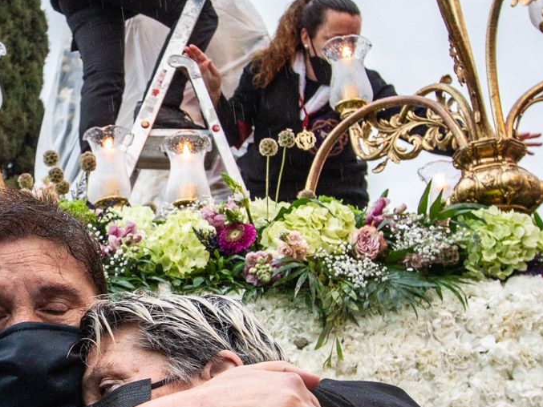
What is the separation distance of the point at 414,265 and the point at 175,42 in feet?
9.29

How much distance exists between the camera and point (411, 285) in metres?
3.31

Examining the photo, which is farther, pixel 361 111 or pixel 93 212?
pixel 361 111

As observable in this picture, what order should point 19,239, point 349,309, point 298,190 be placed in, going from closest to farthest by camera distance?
point 19,239, point 349,309, point 298,190

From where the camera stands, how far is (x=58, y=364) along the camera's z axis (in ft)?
6.07

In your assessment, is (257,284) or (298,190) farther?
(298,190)

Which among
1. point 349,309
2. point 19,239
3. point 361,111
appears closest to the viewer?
point 19,239

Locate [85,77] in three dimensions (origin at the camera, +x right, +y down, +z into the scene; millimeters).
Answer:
(-1138, -782, 5726)

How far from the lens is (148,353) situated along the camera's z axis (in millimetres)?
1822

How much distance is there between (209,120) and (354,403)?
12.5ft

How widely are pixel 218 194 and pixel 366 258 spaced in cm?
258

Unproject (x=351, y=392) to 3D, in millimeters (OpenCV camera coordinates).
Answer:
(162, 398, 2057)

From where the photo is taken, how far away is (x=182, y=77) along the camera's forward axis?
582cm

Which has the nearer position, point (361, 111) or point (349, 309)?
point (349, 309)

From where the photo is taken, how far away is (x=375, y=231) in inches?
133

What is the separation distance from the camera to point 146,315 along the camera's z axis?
184cm

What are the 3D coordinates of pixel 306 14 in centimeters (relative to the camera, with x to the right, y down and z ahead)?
(20, -111, 565)

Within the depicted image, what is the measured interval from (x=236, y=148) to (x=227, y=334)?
434 centimetres

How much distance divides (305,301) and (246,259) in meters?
0.24

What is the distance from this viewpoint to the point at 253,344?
195 centimetres

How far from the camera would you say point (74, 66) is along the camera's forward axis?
278 inches

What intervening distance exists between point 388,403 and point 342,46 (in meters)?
3.04

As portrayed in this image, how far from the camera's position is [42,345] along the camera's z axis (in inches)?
74.2
